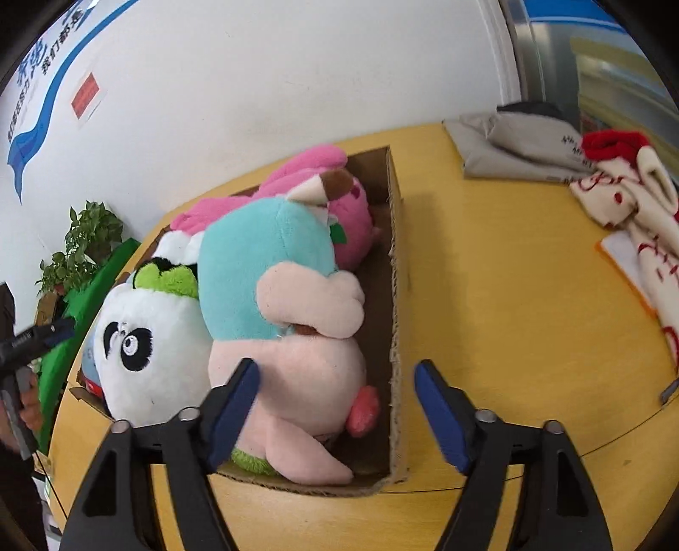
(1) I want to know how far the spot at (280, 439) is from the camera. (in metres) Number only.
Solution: 0.110
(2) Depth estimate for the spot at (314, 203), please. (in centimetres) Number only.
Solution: 16.0
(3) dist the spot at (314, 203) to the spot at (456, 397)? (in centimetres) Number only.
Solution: 13.6
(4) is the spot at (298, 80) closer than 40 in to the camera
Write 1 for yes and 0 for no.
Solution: 1
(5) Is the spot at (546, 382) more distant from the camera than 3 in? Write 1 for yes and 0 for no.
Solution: 1
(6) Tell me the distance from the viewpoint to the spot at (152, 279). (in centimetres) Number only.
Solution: 17.5
